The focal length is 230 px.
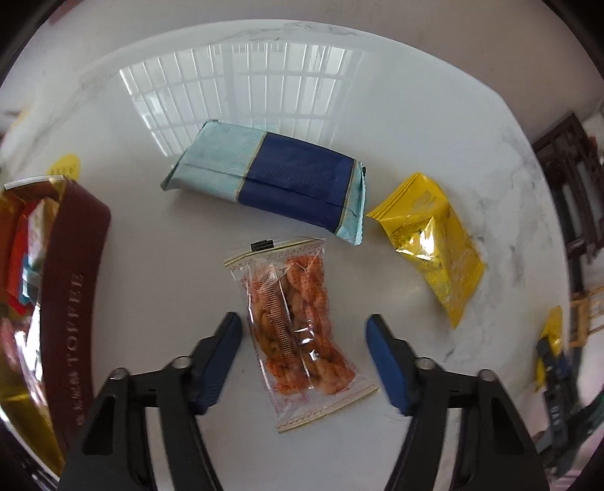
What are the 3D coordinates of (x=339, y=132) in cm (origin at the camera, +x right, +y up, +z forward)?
(2.9, 9.5, 15.9)

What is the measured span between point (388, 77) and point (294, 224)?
21.6cm

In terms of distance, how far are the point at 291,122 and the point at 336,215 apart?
0.298 feet

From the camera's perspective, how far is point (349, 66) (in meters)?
0.188

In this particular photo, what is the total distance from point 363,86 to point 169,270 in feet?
0.762

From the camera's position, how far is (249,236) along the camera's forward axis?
0.434 ft

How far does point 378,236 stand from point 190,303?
12.0cm

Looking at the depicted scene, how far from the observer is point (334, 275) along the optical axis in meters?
0.133

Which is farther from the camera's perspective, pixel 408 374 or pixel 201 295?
pixel 201 295

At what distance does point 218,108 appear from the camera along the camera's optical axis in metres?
0.154

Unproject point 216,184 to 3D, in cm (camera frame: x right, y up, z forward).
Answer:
(-4.8, 3.9, 11.9)

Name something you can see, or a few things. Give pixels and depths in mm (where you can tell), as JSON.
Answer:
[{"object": "white marble table", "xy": [415, 124], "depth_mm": 175}, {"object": "dark red box", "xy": [71, 302]}, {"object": "yellow foil packet", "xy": [430, 238], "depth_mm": 119}]

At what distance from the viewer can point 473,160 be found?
0.178 meters

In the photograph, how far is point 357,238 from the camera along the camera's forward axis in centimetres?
12.2

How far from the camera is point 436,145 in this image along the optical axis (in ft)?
0.565

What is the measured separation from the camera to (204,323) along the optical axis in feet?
0.386

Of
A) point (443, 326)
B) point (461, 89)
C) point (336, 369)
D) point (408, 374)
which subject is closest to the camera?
point (408, 374)

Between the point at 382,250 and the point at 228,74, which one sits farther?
the point at 228,74
